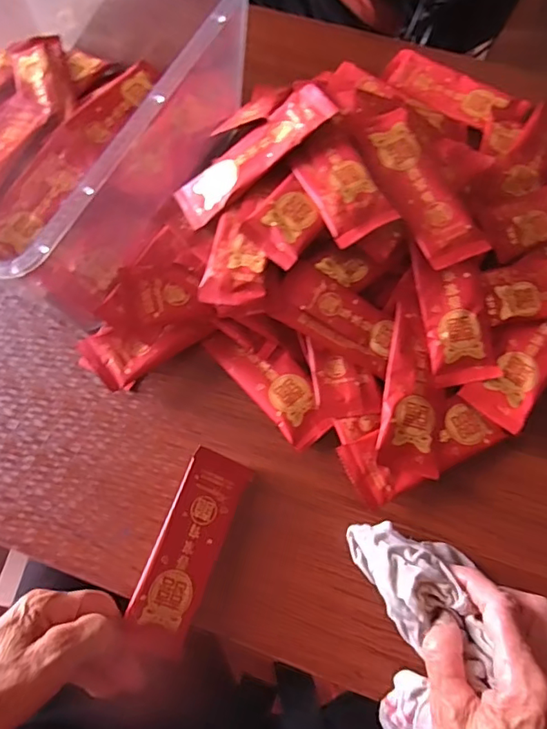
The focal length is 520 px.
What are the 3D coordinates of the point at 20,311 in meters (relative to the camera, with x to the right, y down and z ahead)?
(-0.213, -0.045, 0.437)

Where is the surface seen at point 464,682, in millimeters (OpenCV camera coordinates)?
(107, 179, 290)

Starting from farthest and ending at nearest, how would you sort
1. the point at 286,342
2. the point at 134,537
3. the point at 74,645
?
the point at 286,342 → the point at 134,537 → the point at 74,645

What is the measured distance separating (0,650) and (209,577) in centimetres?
13.3

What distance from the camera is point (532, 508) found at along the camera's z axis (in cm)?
38.2

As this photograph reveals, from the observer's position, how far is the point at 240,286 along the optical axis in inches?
14.75

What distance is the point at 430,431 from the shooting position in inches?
14.71

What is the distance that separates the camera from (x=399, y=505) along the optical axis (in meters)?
0.379

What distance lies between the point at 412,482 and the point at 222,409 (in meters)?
0.151

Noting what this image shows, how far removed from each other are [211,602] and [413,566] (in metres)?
0.143

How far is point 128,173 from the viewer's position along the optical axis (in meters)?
0.404

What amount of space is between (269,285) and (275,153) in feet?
0.331

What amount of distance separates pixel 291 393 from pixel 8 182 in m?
0.287

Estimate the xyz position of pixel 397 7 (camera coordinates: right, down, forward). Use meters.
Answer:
(0.164, -0.475, 0.688)

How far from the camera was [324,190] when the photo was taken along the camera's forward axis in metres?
0.379

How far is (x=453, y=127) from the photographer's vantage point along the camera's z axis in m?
0.471

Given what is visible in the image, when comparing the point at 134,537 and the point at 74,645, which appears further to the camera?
the point at 134,537

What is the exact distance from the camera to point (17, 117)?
1.489 ft

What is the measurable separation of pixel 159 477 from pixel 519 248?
33.7 cm

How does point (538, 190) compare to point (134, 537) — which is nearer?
point (134, 537)

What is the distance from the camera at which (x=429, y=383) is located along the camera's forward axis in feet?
1.253

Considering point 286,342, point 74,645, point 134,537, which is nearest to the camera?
point 74,645

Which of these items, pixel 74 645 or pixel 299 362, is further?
pixel 299 362
